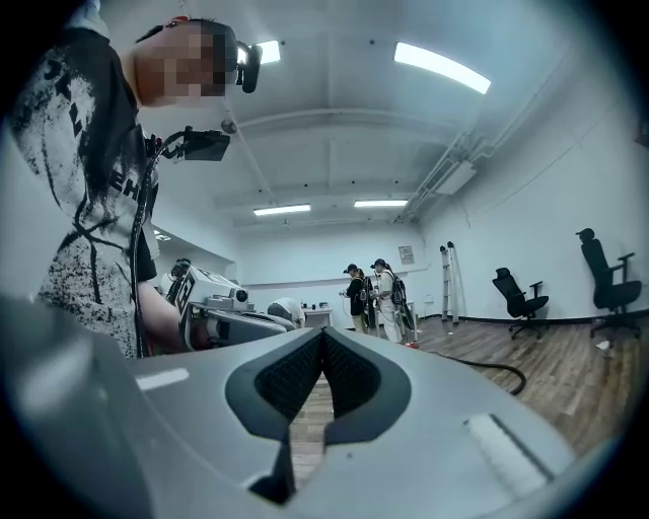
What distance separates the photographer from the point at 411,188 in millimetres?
3305

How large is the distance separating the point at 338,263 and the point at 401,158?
292.3 cm

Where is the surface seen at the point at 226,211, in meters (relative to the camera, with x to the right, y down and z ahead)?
(-2.452, -1.044, 3.431)

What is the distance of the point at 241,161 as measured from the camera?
2390 mm

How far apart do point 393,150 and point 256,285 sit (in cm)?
465.0

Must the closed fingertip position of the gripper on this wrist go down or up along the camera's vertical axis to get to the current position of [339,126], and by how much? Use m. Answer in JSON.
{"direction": "up", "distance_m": 1.929}

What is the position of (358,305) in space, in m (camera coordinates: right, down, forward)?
(0.579, 0.884, 2.435)

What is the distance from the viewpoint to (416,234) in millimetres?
4390

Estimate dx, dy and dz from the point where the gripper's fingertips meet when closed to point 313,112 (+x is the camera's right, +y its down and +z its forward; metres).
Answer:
(-0.125, -1.948, 1.524)

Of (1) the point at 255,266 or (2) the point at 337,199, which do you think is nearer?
(2) the point at 337,199

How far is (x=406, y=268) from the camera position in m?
4.154

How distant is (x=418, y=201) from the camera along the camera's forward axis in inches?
136.00

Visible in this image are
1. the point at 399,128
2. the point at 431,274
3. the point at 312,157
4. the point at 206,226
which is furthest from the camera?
the point at 431,274

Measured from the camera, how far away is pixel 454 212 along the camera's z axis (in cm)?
290.6

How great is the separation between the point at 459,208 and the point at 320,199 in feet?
10.607

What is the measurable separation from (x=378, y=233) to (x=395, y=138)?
2.667 meters

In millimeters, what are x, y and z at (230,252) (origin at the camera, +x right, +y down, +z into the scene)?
(-2556, 9, 3839)

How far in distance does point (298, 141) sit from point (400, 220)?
3638 millimetres

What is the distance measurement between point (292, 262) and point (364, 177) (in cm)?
281.4

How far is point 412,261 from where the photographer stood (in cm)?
420.1

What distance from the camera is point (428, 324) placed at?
3.142 metres

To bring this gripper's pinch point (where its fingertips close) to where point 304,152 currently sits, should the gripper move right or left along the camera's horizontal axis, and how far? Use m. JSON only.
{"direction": "left", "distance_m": 0.329}

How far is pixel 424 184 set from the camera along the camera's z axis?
272.6cm

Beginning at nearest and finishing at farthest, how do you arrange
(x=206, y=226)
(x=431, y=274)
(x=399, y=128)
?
1. (x=399, y=128)
2. (x=206, y=226)
3. (x=431, y=274)

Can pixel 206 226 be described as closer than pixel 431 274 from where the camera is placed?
Yes

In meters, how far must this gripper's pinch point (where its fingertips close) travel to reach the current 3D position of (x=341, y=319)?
4.181

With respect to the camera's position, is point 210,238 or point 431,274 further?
point 431,274
